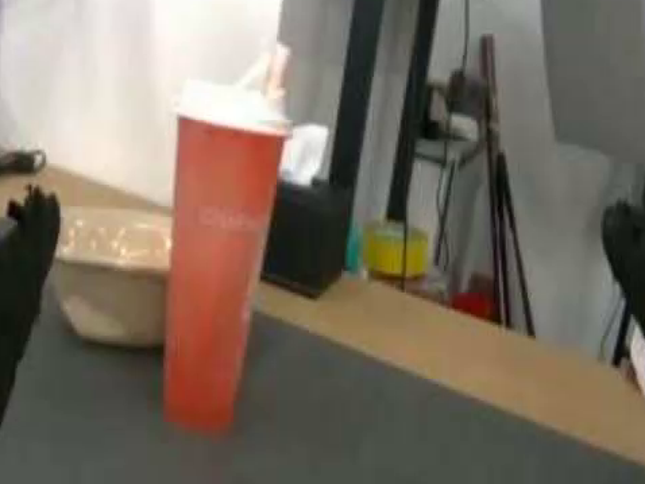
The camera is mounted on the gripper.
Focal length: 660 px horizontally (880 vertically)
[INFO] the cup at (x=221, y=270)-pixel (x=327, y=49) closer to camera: the cup at (x=221, y=270)
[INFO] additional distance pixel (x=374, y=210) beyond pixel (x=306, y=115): 406 millimetres
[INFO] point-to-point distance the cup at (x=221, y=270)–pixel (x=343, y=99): 641 millimetres
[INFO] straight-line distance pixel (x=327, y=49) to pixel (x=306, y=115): 92 millimetres
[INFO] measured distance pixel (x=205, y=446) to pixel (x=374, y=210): 1030 millimetres
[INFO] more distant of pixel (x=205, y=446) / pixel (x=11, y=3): pixel (x=11, y=3)
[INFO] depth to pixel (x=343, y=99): 1069 millimetres
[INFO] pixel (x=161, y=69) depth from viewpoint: 1017 millimetres
